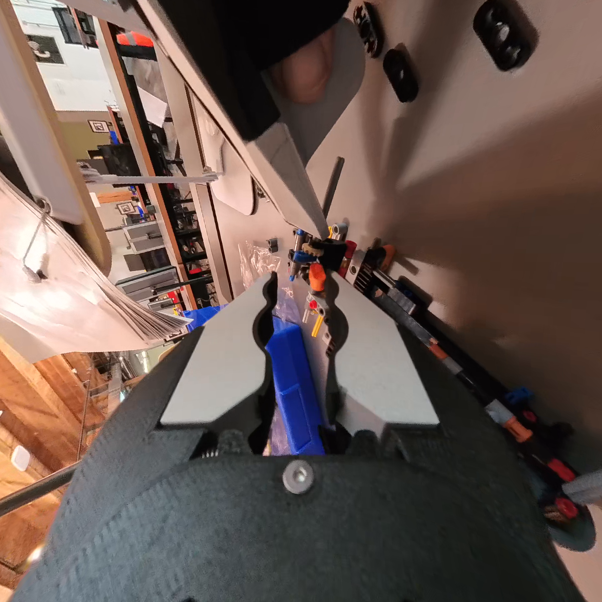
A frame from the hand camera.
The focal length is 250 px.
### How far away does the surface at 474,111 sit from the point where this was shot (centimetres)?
9.4 cm

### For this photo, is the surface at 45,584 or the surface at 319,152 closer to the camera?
the surface at 45,584

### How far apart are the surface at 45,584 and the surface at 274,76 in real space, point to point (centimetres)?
12.9 cm

